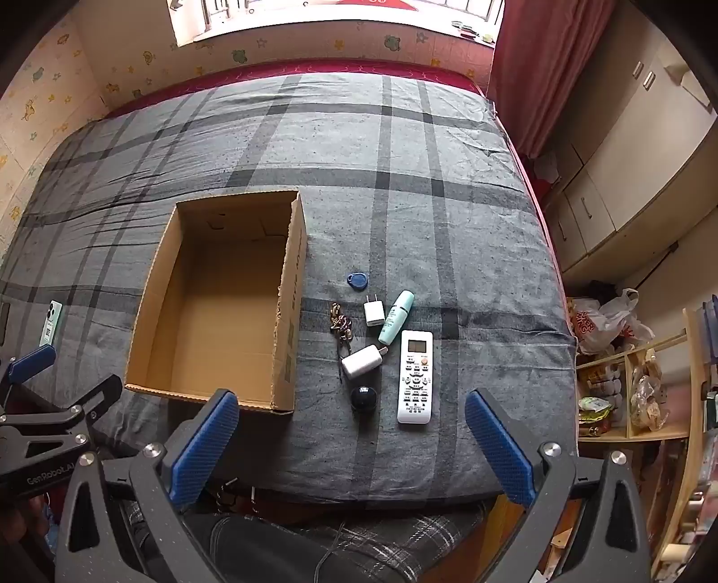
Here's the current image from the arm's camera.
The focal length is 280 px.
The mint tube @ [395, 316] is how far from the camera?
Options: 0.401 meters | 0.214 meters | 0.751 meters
0.401 meters
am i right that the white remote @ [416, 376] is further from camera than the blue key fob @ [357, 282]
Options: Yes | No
No
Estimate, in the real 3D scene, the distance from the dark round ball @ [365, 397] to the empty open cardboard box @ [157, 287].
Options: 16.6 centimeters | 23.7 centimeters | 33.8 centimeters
33.8 centimeters
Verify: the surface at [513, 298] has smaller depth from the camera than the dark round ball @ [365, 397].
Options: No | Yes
No
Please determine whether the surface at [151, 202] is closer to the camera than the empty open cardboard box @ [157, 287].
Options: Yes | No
No
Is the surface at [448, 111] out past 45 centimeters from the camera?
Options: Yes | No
Yes
